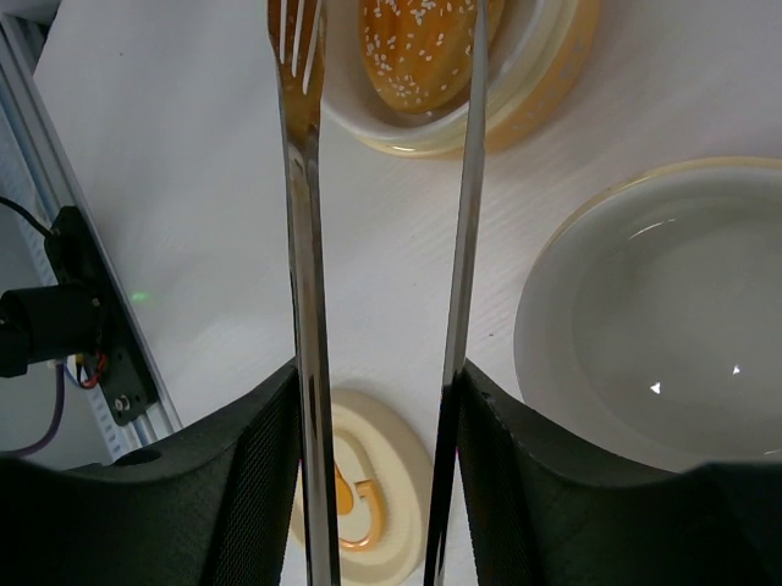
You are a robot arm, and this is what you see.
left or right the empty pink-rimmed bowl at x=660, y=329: right
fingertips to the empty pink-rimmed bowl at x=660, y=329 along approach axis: 0.02 m
